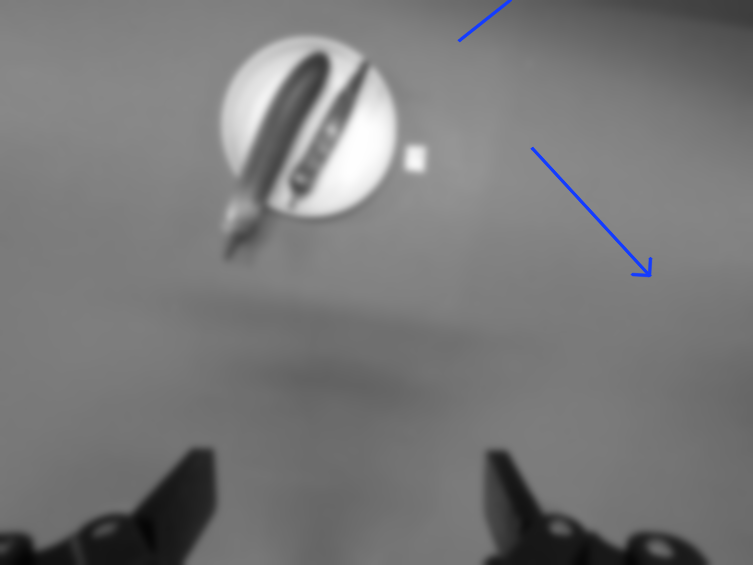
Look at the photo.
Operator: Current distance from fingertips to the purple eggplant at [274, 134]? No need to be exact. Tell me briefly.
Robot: roughly 42 centimeters
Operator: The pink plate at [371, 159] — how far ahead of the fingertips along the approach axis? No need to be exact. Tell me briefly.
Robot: About 39 centimeters along the axis.
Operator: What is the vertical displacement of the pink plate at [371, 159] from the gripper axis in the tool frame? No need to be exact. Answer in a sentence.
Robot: Jog 18 centimeters up.
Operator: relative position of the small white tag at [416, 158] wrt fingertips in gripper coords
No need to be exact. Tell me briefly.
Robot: Should be 5 centimeters right, 18 centimeters up and 40 centimeters forward.
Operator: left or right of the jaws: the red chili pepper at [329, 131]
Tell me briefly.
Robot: The red chili pepper at [329, 131]? left.
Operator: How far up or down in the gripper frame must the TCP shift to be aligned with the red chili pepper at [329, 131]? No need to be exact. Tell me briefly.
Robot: 21 centimeters up.
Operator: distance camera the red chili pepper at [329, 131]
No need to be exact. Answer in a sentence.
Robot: It's roughly 52 centimeters from the lens.
